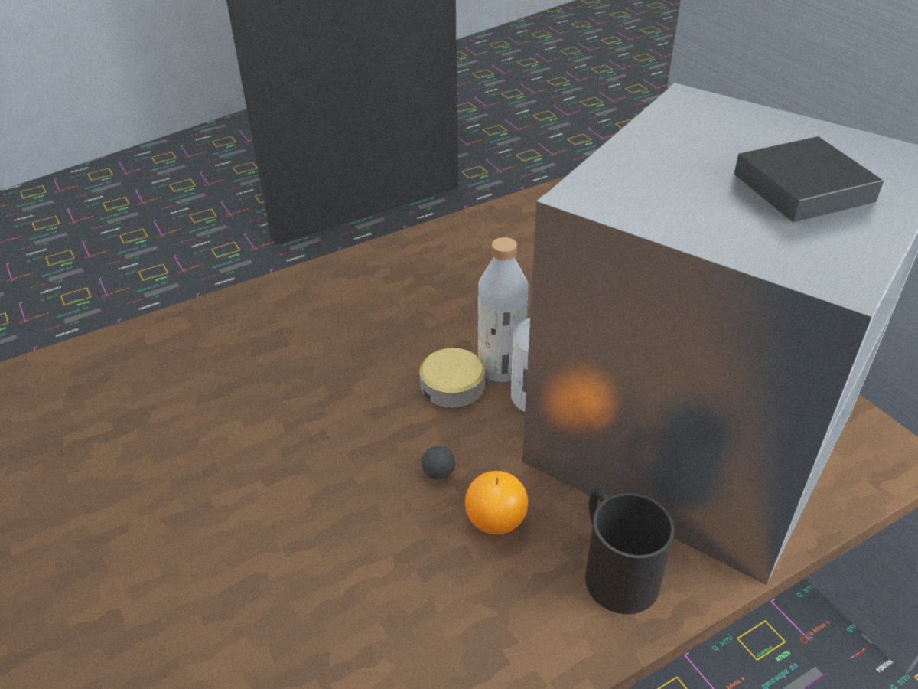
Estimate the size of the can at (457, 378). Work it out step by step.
True size ≈ 8.2 cm
Endpoints: (420, 378), (484, 378)
Size in pixels = 484 − 420 = 64 px
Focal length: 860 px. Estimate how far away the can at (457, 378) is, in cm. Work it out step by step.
Depth = focal length × true size / size in pixels = 860 × 8.2 / 64 = 110.2 cm
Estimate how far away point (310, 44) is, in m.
2.29
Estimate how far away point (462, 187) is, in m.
2.83
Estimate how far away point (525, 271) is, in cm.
132.7
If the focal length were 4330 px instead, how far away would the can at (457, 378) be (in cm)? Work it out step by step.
Depth = focal length × true size / size in pixels = 4330 × 8.2 / 64 = 554.8 cm
